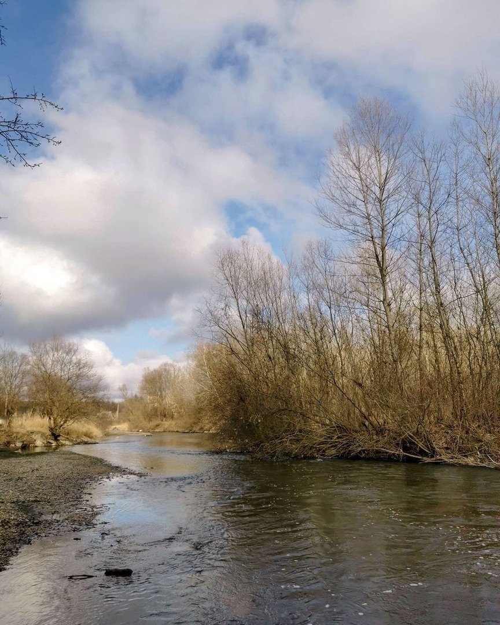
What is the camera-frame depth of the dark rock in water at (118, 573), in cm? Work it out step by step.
Edges: (104, 572), (132, 573)
Physical size across the view ≈ 39.1 cm
Size in pixels = √((132 - 104)² + (573 - 572)²) = 28 px
Focal length ≈ 460 px
Distance from the camera = focal length · physical size / size in pixels = 460 · 39.1 / 28 = 642.4 cm
